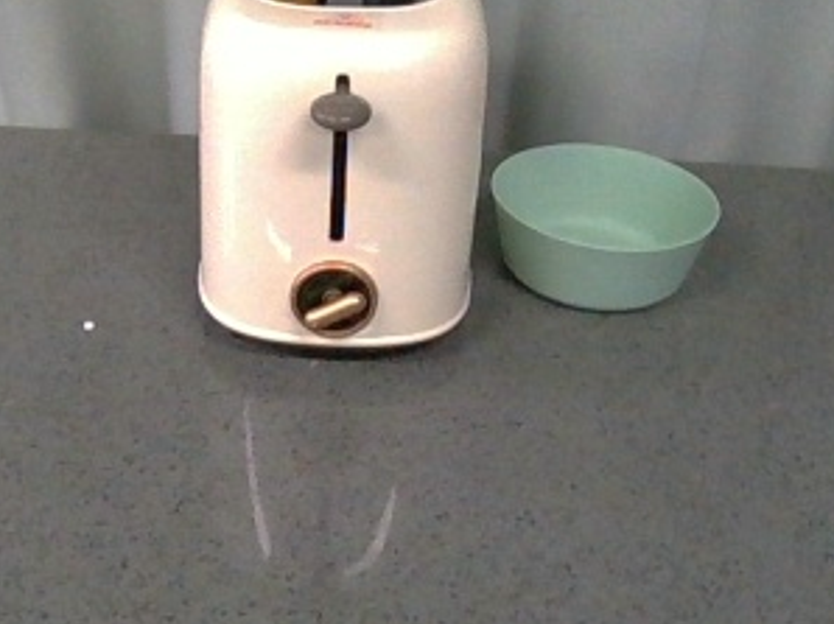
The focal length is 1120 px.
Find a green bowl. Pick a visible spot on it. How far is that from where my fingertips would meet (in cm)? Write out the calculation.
Where the fingertips would meet: at (388, 525), depth: about 10.2 cm
Green bowl: at (622, 202), depth: about 64.9 cm
Ahead = object depth - fingertip depth = 64.9 - 10.2 = 54.7 cm
Right of the fingertips: about 18.4 cm
Down from the fingertips: about -7.2 cm
Straight-line distance = sqrt(ahead^2 + right^2 + down^2) = sqrt(54.7^2 + 18.4^2 + (-7.2)^2) = 58.2 cm
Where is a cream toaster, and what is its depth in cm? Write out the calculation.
Location: (337, 104)
Edges: (199, 124), (479, 135)
Size in pixels = sqrt((479 - 199)^2 + (135 - 124)^2) = 280 px
Physical size: about 12.2 cm
Distance from the camera = focal length * physical size / size in pixels = 1120 * 12.2 / 280 = 48.8 cm
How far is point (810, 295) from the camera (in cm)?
60.6
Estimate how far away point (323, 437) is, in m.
0.495
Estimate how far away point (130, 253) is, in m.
0.633
